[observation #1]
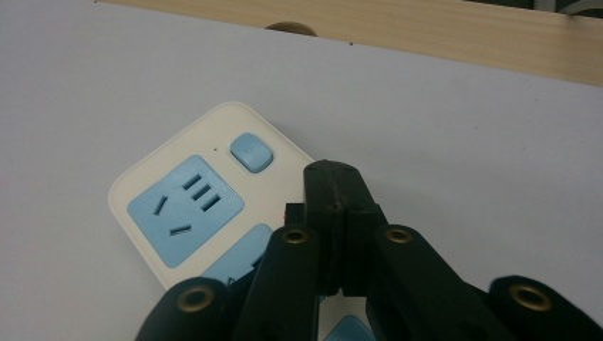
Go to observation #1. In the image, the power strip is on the left.
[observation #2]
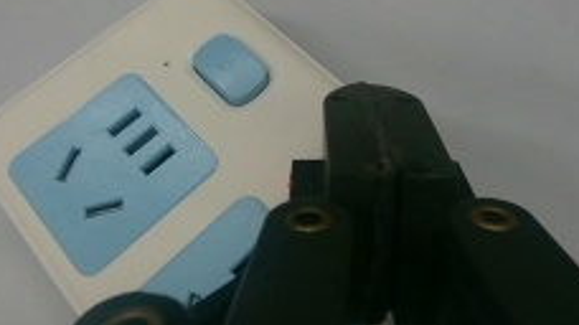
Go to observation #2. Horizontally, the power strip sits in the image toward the left.
